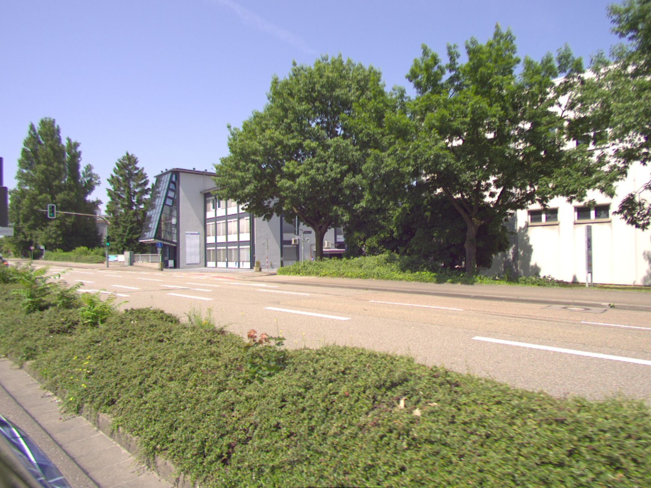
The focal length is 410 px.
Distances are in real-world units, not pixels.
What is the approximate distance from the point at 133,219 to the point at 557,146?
68246 millimetres

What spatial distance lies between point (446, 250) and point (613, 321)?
47.3ft

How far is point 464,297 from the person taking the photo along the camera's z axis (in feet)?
47.0

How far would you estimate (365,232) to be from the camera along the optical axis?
2762 centimetres

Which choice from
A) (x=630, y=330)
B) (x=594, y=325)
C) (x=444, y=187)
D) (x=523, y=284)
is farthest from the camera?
(x=444, y=187)

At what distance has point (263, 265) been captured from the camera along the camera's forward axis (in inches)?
2011

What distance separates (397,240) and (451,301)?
553 inches

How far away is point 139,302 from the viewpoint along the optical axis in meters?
12.7

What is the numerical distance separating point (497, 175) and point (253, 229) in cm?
3674

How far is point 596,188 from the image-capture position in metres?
14.6

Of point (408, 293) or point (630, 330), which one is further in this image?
point (408, 293)

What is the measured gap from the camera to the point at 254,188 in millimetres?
28439

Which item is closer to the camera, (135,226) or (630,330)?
(630,330)

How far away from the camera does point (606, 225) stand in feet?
79.2

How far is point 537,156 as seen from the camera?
53.9ft

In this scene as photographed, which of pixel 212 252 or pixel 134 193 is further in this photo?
pixel 134 193

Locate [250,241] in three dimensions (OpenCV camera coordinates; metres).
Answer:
(-9.12, -0.29, 50.14)

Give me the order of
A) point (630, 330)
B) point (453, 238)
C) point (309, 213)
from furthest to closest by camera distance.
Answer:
point (309, 213), point (453, 238), point (630, 330)

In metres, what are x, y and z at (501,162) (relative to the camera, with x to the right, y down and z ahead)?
(9.16, -4.12, 20.68)

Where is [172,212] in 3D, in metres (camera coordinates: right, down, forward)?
(-23.40, -4.71, 63.57)

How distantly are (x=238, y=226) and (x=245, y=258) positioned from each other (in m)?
4.27

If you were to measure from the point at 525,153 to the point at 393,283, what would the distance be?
7.97 metres

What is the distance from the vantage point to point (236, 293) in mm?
16024
